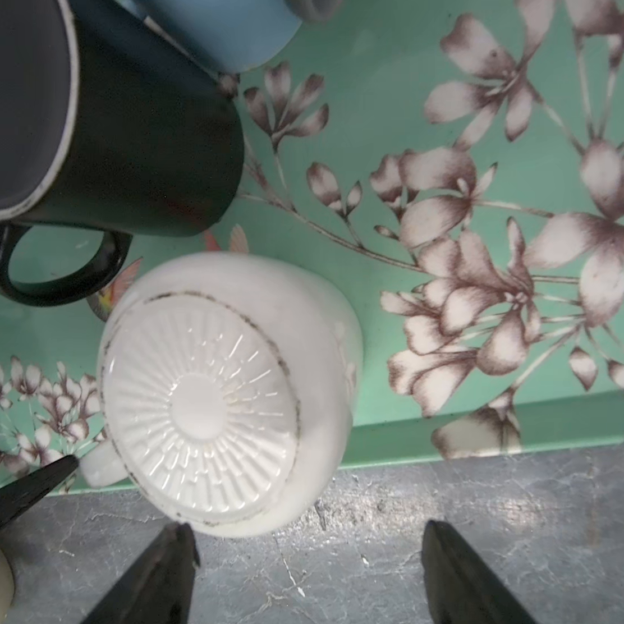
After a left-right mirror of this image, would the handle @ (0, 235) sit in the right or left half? right
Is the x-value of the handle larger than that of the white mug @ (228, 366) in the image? no
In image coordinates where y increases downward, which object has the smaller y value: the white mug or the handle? the handle
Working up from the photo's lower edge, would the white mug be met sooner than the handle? yes
